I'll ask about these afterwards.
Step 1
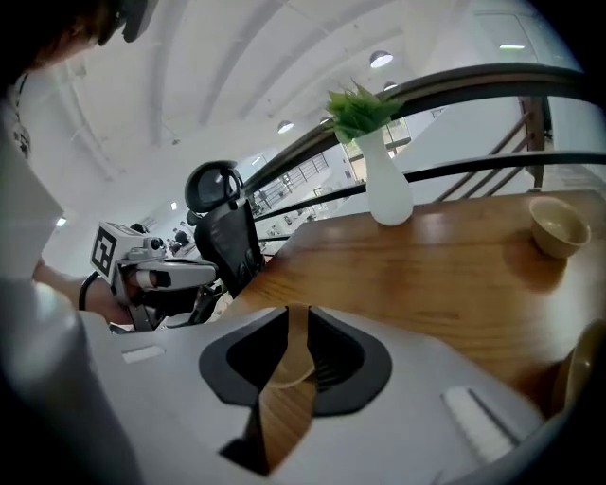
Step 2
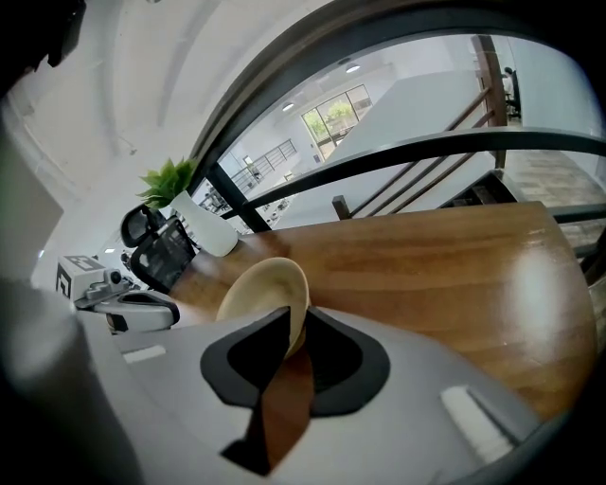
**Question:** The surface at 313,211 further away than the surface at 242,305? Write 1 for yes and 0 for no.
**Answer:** 1

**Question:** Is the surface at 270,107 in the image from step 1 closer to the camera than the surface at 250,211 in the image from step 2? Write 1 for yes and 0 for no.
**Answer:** 0

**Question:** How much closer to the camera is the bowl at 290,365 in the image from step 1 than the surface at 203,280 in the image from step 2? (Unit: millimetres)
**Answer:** 190 mm

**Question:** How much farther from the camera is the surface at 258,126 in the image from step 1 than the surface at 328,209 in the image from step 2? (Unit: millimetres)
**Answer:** 1951 mm

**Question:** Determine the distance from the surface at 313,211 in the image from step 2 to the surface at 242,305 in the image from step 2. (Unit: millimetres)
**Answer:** 2321 mm

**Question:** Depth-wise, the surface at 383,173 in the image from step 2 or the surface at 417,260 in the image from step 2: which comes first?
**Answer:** The surface at 417,260 in the image from step 2

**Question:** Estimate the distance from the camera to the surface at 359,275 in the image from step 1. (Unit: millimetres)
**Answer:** 246 mm

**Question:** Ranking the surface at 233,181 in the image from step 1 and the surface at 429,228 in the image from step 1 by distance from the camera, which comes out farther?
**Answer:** The surface at 233,181 in the image from step 1

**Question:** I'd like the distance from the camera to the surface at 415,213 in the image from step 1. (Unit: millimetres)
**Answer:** 282 mm

